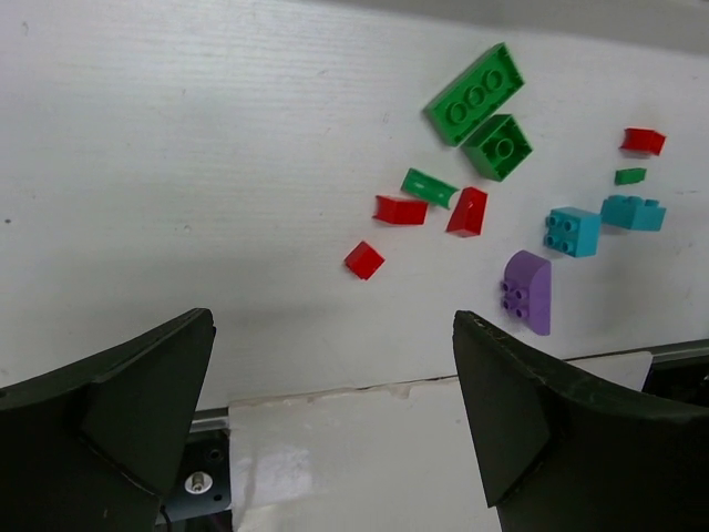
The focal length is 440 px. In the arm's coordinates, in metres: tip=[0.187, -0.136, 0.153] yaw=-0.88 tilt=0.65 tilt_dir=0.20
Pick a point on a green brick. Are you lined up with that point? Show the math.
Green brick: at (489, 83)
Going straight down, the gripper lands at: (264, 229)
Offset right in the picture ≈ 0.149 m
Offset up in the picture ≈ 0.089 m
Picture right, in the arm's axes = (cos(yaw), sin(yaw)) = (cos(-0.88), sin(-0.88)) = (0.637, -0.771)
Picture up, in the arm's axes = (-sin(yaw), cos(yaw)) = (0.771, 0.637)
Move = offset right * picture right + offset up * picture up = 0.149 * (0.637, -0.771) + 0.089 * (0.771, 0.637) = (0.164, -0.058) m
Goal = tip + move = (0.187, -0.136) + (0.164, -0.058) = (0.351, -0.194) m
Length of the move = sqrt(0.164^2 + (-0.058)^2) = 0.174 m
Lined up (within 0.02 m)? 0.174 >= 0.02, so no
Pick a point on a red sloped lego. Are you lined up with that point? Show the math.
Red sloped lego: at (397, 211)
Going straight down, the gripper lands at: (264, 229)
Offset right in the picture ≈ 0.084 m
Offset up in the picture ≈ 0.010 m
Picture right, in the arm's axes = (cos(yaw), sin(yaw)) = (cos(-0.88), sin(-0.88)) = (0.637, -0.771)
Picture up, in the arm's axes = (-sin(yaw), cos(yaw)) = (0.771, 0.637)
Move = offset right * picture right + offset up * picture up = 0.084 * (0.637, -0.771) + 0.010 * (0.771, 0.637) = (0.061, -0.058) m
Goal = tip + move = (0.187, -0.136) + (0.061, -0.058) = (0.248, -0.194) m
Length of the move = sqrt(0.061^2 + (-0.058)^2) = 0.084 m
Lined up (within 0.02 m)? 0.084 >= 0.02, so no
